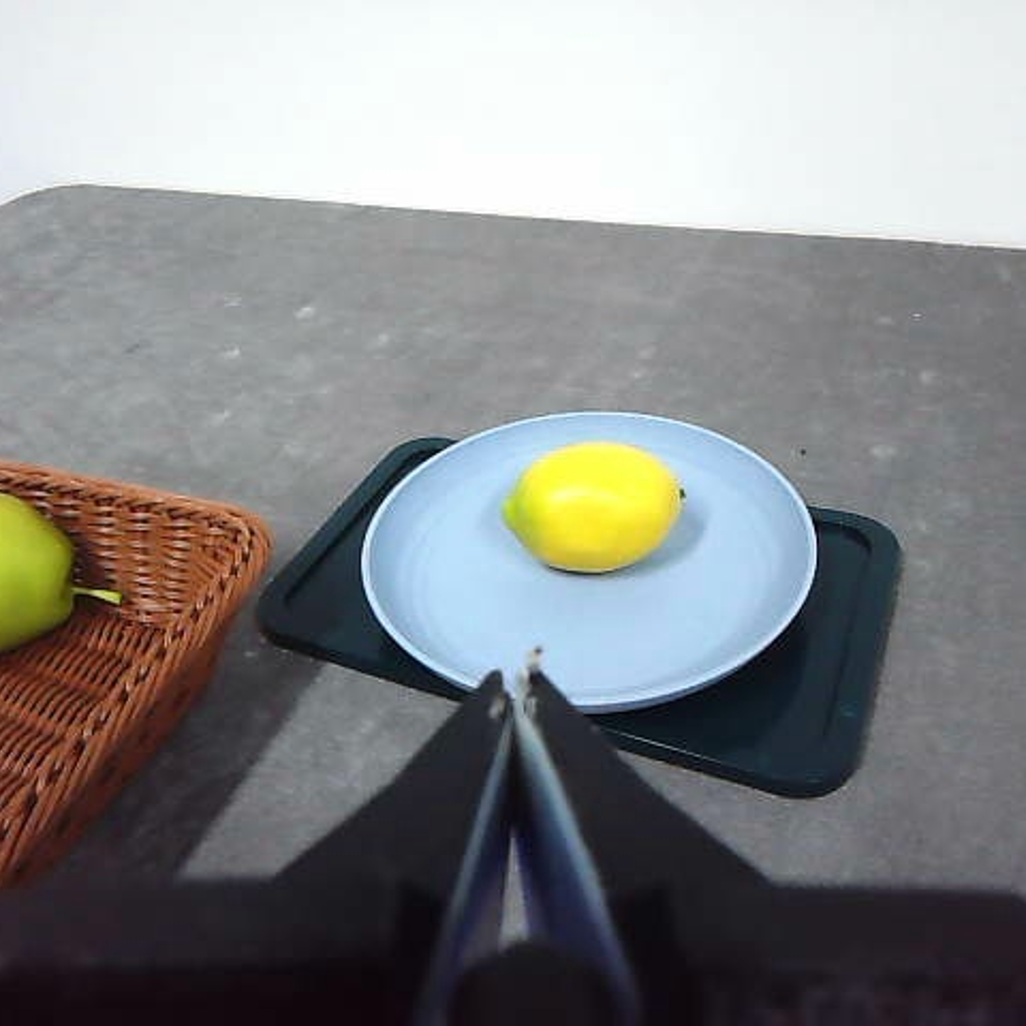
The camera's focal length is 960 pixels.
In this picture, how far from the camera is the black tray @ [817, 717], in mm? Depth: 367 mm.
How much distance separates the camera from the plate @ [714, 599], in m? Close to 0.416 m.
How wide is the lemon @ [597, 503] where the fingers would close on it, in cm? About 6.5 cm across.
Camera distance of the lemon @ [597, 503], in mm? Its depth is about 405 mm.
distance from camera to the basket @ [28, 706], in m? It's roughly 0.408 m from the lens.
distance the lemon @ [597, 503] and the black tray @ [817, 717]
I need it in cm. Best guess: 12.0 cm.
